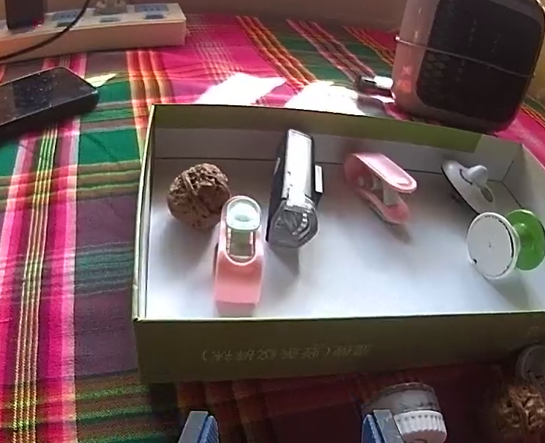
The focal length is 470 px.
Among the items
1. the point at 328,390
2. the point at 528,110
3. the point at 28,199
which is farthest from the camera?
the point at 528,110

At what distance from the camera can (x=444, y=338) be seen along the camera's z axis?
0.525ft

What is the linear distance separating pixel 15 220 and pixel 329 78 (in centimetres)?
28.3

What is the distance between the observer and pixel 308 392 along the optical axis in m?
0.160

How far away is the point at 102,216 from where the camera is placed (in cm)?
21.6

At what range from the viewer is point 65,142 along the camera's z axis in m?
0.261

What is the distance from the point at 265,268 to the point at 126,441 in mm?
95

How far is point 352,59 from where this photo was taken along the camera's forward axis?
1.487ft

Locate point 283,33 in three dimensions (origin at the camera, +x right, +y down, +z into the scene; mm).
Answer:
(11, -208, 489)

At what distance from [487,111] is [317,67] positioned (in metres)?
0.156

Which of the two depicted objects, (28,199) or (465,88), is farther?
(465,88)

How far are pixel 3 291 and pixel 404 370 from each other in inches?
6.62

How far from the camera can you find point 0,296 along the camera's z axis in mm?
171

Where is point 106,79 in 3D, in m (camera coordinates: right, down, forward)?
(-0.126, -0.112, 0.335)

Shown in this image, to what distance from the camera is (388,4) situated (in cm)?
56.8

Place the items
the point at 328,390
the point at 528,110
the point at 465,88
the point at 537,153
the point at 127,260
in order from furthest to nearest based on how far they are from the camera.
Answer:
the point at 528,110, the point at 537,153, the point at 465,88, the point at 127,260, the point at 328,390

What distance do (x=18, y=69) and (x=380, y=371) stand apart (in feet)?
1.218

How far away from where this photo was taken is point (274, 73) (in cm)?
38.3

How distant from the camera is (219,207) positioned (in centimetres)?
20.1

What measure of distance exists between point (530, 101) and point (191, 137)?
454 millimetres

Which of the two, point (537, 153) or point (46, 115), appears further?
point (537, 153)

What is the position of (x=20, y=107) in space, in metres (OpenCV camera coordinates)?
(-0.163, -0.081, 0.271)

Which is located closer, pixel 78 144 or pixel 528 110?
pixel 78 144
